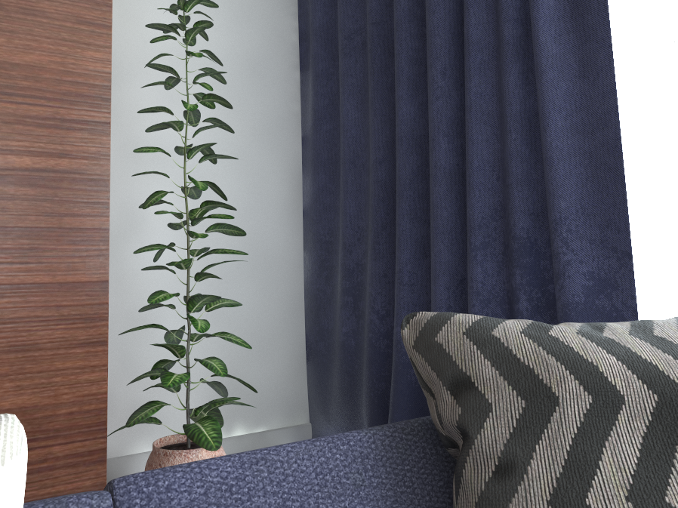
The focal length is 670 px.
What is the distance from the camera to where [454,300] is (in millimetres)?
2289

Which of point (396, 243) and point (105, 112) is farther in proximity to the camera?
point (396, 243)

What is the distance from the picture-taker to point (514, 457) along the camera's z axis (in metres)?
0.78

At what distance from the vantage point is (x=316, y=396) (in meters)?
3.02

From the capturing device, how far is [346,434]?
859 millimetres

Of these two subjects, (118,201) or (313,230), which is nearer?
(118,201)

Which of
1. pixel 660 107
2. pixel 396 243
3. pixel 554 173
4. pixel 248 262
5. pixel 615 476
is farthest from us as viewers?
pixel 248 262

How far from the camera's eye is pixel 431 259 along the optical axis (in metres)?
2.31

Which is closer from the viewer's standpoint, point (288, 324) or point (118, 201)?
point (118, 201)

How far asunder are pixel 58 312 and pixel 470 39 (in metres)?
1.49

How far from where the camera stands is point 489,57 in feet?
7.00

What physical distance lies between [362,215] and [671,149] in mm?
1252

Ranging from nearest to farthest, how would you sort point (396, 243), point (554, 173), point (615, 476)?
point (615, 476) < point (554, 173) < point (396, 243)

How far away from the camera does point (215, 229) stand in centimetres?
225

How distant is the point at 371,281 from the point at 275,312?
571mm

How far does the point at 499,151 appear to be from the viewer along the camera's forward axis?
212cm

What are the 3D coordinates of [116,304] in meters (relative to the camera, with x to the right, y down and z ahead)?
(-0.86, 0.20, 2.61)

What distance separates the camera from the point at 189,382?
2220 millimetres

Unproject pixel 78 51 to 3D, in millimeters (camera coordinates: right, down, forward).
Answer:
(-618, -477, 1530)

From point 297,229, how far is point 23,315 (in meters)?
1.71

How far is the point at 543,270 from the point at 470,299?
249mm

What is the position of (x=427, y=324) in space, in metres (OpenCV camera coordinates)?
(0.12, 0.10, 0.93)

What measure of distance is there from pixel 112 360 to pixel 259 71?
1391 millimetres
